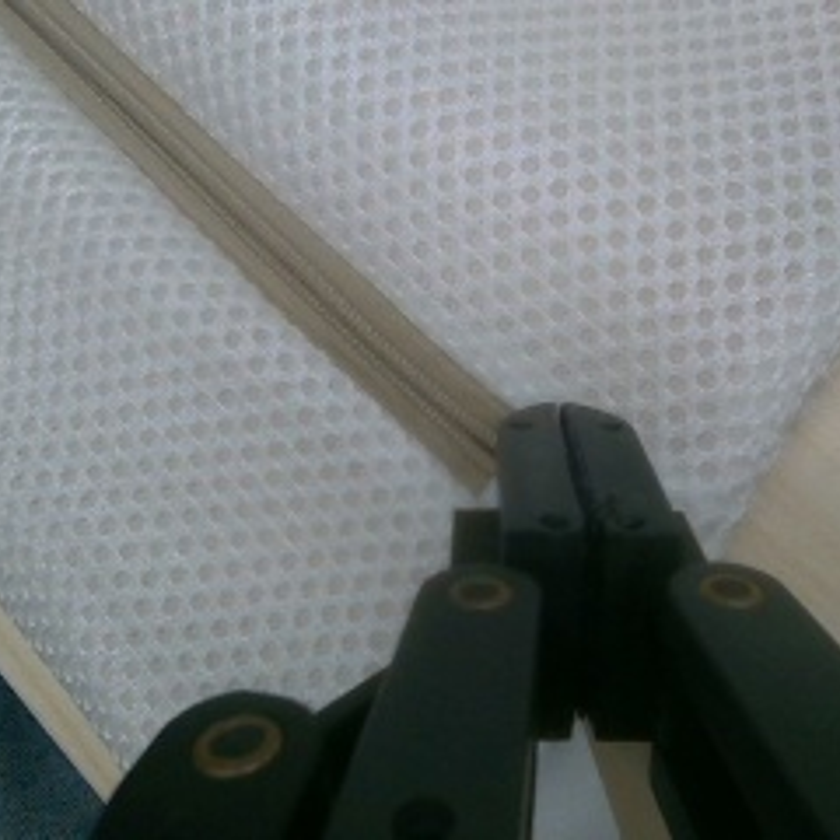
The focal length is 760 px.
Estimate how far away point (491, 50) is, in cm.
11.9
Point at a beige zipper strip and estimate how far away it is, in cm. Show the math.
Position in the image: (358, 327)
Opposite edges: (225, 250), (276, 197)
Size in the image = sqrt((276 - 225)^2 + (250 - 197)^2) = 74 px
Physical size ≈ 1.0 cm
Distance from the camera = focal length * physical size / size in the image = 760 * 1.0 / 74 = 10.3 cm
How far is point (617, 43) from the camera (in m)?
0.12
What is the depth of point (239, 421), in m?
0.10
